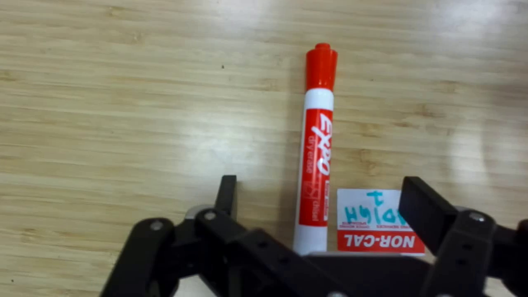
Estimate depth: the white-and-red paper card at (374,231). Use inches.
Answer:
6.8 in.
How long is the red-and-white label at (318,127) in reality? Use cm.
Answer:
6.1 cm.
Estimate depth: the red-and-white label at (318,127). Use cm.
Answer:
16.0 cm.
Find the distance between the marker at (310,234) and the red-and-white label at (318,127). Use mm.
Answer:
56 mm.
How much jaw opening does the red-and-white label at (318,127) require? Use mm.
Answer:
15 mm.
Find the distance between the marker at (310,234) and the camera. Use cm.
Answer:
15.3 cm.
